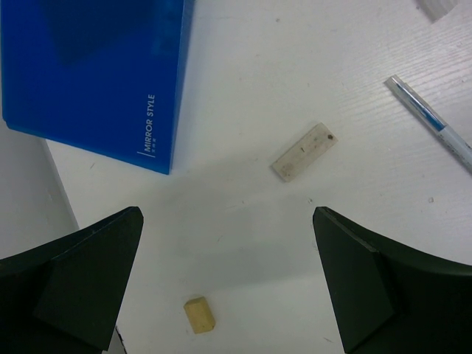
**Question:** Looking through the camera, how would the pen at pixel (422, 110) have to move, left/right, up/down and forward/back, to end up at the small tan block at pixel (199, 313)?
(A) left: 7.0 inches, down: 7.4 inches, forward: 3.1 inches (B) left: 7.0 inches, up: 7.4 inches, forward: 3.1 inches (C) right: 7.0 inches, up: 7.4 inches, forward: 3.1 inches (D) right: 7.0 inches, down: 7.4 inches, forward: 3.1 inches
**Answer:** (A) left: 7.0 inches, down: 7.4 inches, forward: 3.1 inches

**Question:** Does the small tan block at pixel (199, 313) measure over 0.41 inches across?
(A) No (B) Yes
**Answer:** (B) Yes

